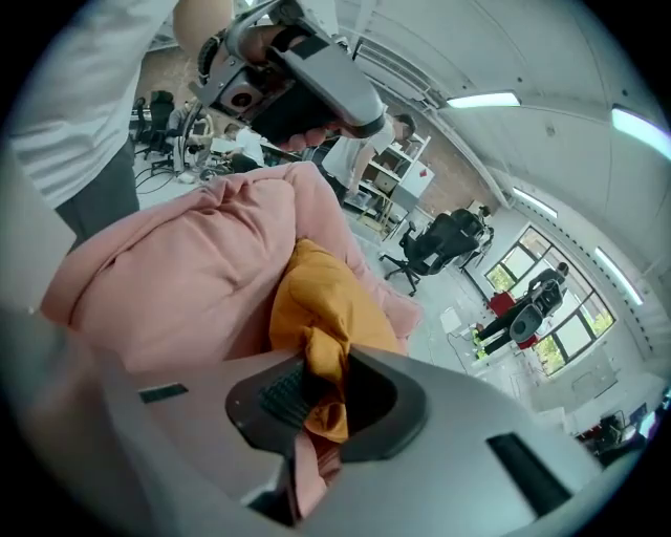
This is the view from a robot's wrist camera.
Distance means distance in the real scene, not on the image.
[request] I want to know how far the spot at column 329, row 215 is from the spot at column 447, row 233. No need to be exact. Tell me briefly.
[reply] Roughly 1.4 metres.
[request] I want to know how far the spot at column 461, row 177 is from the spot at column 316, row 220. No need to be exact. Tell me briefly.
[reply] Roughly 5.1 metres.
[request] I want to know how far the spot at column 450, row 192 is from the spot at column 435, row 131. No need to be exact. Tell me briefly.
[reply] Roughly 1.7 metres.
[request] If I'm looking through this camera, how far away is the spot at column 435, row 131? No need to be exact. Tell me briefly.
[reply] Approximately 2.6 metres.
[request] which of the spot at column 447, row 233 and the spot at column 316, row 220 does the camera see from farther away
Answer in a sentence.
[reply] The spot at column 447, row 233 is the farther one.
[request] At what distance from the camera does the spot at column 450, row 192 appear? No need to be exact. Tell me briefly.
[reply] Roughly 3.6 metres.
